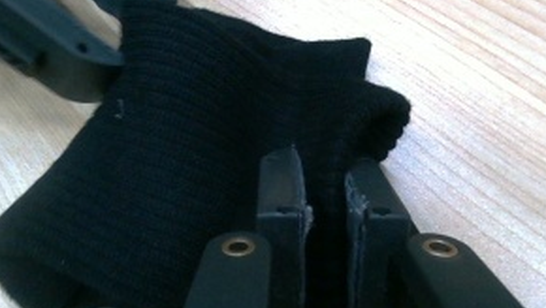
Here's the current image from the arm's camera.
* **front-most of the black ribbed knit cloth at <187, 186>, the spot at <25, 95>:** the black ribbed knit cloth at <187, 186>
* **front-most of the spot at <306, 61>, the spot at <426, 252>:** the spot at <426, 252>
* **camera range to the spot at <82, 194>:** 3 inches
